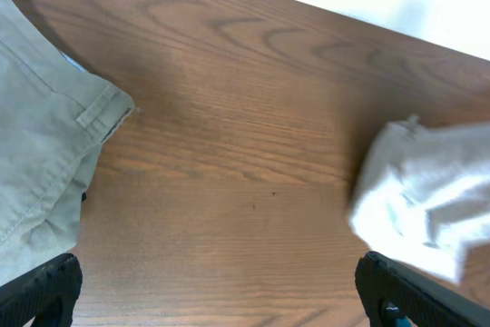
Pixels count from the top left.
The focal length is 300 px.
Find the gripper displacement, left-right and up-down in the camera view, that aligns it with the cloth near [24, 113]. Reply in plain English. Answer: 155 mm to the left and 5 mm up, then it's aligned.
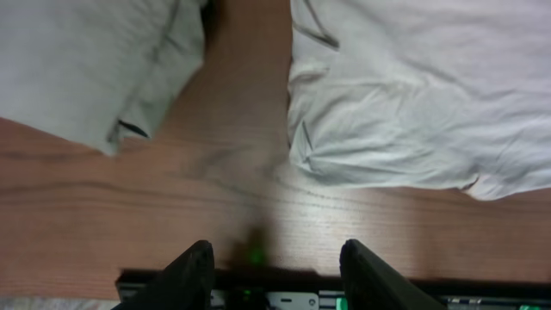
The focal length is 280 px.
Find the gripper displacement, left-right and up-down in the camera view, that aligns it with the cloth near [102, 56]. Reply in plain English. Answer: 129 mm to the left and 48 mm up, then it's aligned.
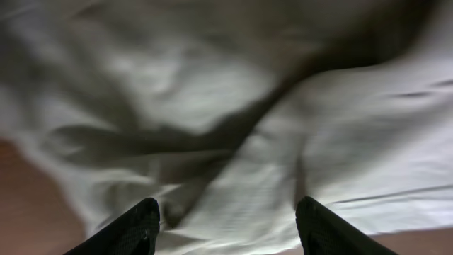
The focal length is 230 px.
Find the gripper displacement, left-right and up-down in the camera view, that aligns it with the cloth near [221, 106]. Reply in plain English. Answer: 2 mm to the left and 35 mm up, then it's aligned.
